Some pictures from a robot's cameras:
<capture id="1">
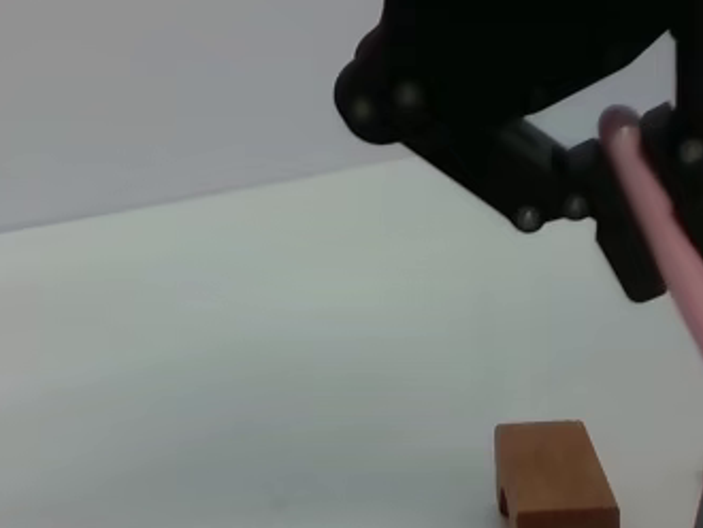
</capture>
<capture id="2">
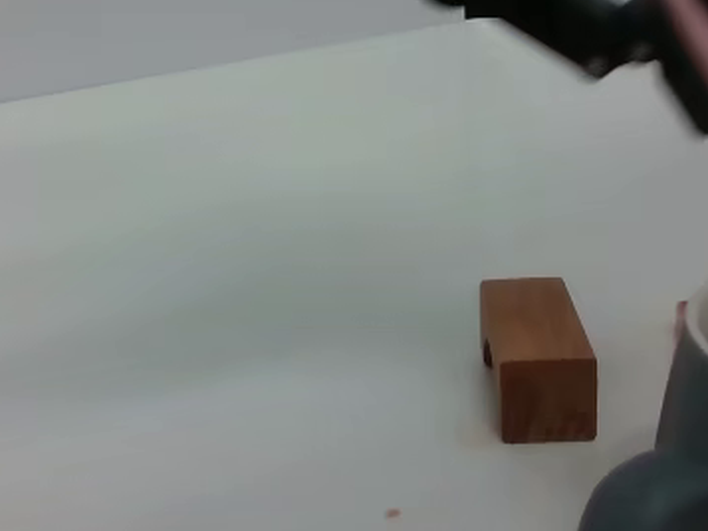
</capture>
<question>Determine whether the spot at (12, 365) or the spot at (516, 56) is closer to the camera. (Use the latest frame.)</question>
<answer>The spot at (12, 365)</answer>
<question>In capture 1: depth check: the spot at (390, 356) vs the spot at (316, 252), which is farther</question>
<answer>The spot at (316, 252)</answer>
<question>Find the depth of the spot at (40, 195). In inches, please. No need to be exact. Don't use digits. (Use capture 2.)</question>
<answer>Twenty-four inches</answer>
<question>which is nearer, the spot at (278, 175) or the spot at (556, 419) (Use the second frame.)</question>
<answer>The spot at (556, 419)</answer>
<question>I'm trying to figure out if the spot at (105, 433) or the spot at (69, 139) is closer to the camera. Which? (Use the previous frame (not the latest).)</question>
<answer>The spot at (105, 433)</answer>
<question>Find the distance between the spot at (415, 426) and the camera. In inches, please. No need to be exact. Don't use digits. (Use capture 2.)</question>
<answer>Fifteen inches</answer>
